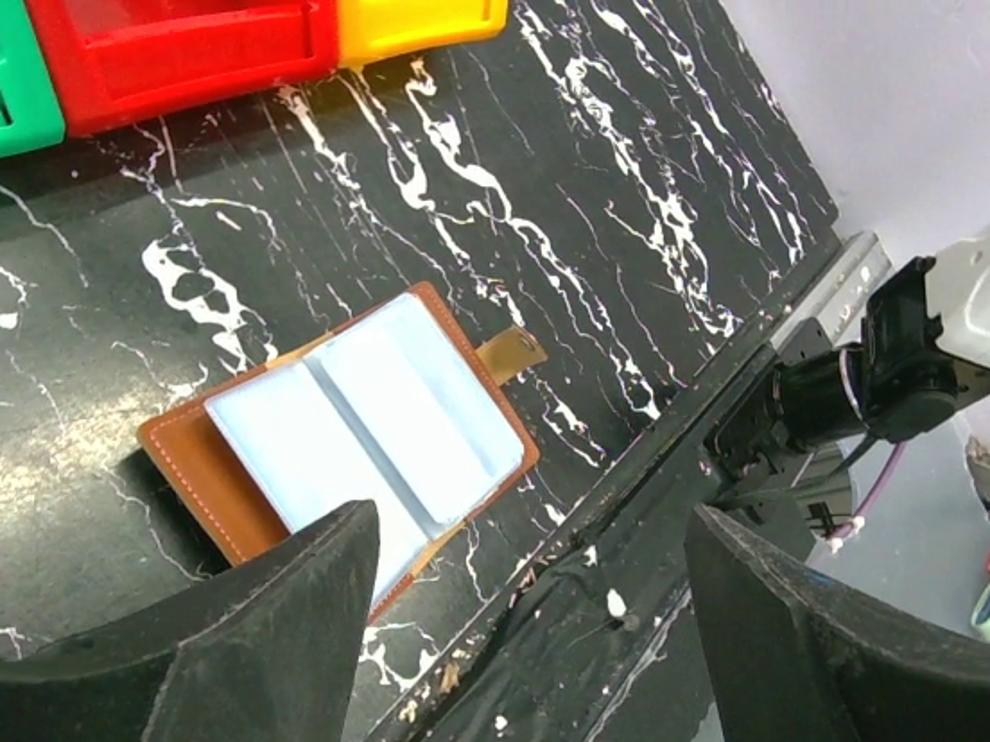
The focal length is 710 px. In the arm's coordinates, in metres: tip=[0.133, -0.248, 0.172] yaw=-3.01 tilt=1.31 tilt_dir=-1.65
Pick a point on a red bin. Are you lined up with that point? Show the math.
Red bin: pixel (128, 61)
Going straight down, the gripper lands at: (274, 600)
Offset right in the image ~ -0.091 m
Offset up in the image ~ 0.163 m
Image right, in the arm's axes = (cos(yaw), sin(yaw)) = (cos(-3.01), sin(-3.01)) = (-0.991, -0.131)
Image up, in the arm's axes = (-sin(yaw), cos(yaw)) = (0.131, -0.991)
Move = offset right * image right + offset up * image up = -0.091 * (-0.991, -0.131) + 0.163 * (0.131, -0.991) = (0.112, -0.150) m
Target = tip + move = (0.133, -0.248) + (0.112, -0.150) = (0.245, -0.398) m
Distance to move = sqrt(0.112**2 + (-0.150)**2) = 0.187 m
Lined up (within 0.02 m)? 0.187 >= 0.02, so no
